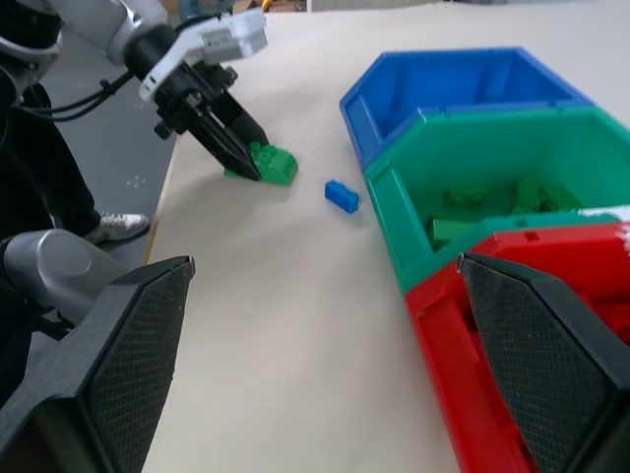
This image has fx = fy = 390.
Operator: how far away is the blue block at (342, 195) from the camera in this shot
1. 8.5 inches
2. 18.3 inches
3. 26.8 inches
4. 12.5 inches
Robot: 4
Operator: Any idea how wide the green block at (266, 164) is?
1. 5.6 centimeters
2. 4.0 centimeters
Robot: 2
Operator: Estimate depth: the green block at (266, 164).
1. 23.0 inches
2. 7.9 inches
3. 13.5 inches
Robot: 3
